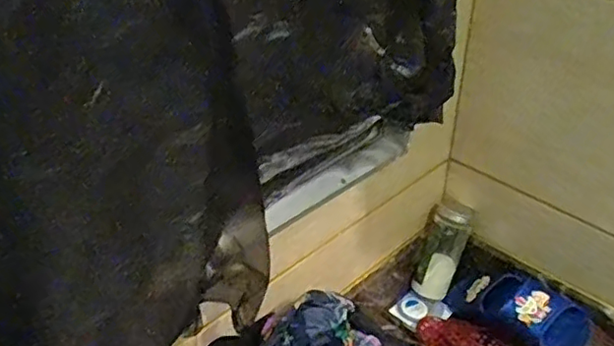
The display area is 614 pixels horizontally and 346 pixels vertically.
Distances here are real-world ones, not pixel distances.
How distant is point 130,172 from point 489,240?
637 mm

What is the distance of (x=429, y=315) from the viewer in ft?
3.131

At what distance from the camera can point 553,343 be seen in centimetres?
77.6

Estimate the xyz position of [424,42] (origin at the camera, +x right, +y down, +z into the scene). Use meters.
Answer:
(0.122, -0.135, 0.622)

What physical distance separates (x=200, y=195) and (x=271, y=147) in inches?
4.32

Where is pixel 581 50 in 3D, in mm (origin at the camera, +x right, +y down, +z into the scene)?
(336, -150, 738)

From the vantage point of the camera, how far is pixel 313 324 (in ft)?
2.084

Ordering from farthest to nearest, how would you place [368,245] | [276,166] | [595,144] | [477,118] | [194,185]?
1. [368,245]
2. [477,118]
3. [595,144]
4. [276,166]
5. [194,185]

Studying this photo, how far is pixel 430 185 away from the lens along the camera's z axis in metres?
0.956

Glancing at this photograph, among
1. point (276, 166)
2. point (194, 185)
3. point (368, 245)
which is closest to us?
point (194, 185)

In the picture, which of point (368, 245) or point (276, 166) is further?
point (368, 245)

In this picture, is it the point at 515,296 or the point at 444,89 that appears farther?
the point at 515,296

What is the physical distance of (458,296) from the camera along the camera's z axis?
0.953 m

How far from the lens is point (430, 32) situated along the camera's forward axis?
0.615 meters

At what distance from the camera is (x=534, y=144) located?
2.759ft

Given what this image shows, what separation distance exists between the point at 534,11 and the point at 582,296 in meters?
0.416

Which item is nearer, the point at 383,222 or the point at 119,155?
the point at 119,155

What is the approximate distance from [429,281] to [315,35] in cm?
53.6

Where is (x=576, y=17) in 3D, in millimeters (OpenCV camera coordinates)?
(326, -189, 728)

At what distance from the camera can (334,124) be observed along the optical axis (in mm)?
636

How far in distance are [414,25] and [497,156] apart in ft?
1.139

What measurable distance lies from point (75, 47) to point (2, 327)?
0.220 m

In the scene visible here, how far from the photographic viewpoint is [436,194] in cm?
95.9
